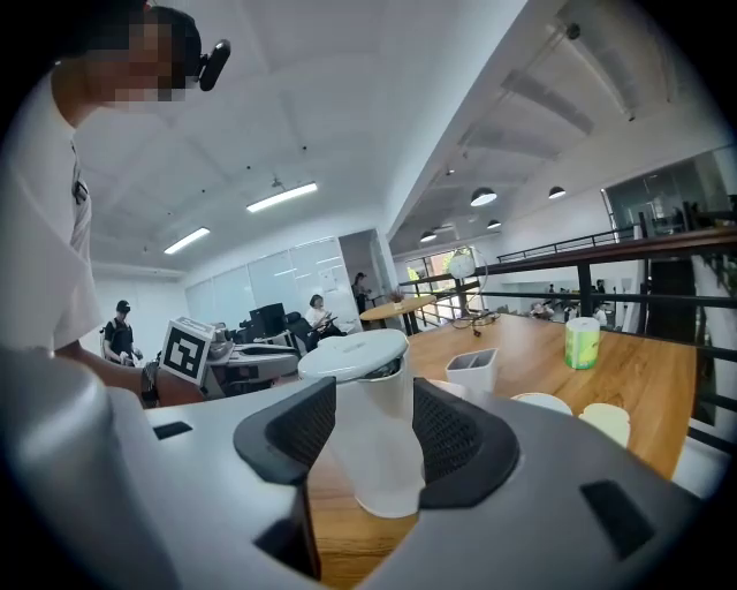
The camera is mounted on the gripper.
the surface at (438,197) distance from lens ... 4.98 metres
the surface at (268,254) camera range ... 3.59 metres
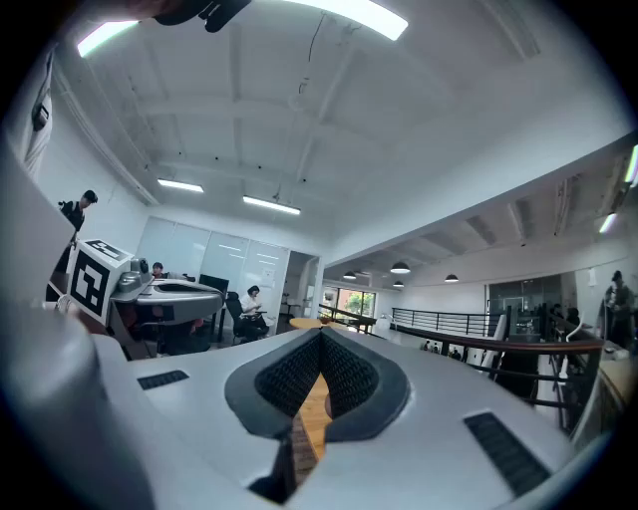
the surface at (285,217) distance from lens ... 4.24 metres
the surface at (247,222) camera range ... 3.88 metres
